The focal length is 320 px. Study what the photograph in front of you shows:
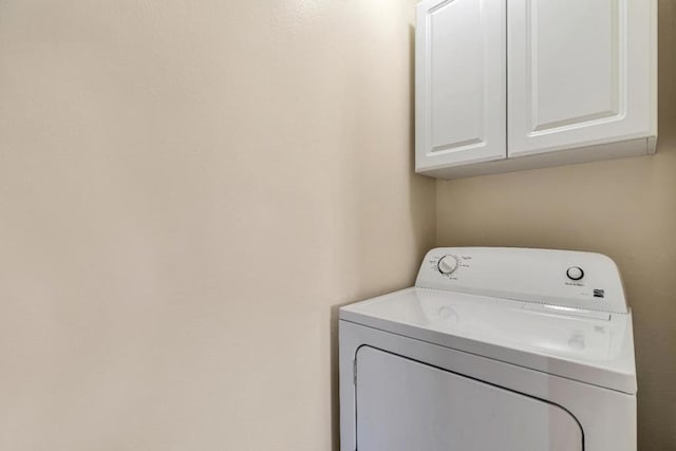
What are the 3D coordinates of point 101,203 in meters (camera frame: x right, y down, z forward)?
(-0.48, -0.05, 0.66)

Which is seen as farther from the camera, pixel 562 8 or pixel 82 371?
pixel 562 8

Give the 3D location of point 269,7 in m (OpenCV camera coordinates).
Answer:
(-0.20, -0.64, 0.94)

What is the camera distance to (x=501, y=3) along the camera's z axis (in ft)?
3.87

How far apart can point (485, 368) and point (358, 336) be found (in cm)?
38

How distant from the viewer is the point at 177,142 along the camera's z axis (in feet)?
2.49

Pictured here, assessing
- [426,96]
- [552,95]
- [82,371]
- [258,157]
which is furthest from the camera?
[426,96]

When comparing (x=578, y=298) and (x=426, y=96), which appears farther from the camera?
(x=426, y=96)

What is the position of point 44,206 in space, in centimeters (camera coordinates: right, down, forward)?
(-54, -4, 59)

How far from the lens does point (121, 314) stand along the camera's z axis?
26.8 inches

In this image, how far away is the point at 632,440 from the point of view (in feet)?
2.00

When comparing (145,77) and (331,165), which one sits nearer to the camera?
(145,77)

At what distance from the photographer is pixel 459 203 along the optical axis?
1.65m

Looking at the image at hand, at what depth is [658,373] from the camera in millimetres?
1157

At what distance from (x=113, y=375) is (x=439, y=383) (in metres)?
0.76

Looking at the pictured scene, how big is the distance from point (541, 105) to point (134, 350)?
4.57 feet

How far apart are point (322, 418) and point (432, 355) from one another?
1.62 ft

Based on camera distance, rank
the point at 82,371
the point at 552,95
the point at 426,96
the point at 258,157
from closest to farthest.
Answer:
1. the point at 82,371
2. the point at 258,157
3. the point at 552,95
4. the point at 426,96

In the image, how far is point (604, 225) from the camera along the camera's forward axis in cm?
125

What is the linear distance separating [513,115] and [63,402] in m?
1.48

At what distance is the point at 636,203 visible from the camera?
1193 millimetres

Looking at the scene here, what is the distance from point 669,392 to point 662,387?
0.02 meters

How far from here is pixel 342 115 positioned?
1177mm
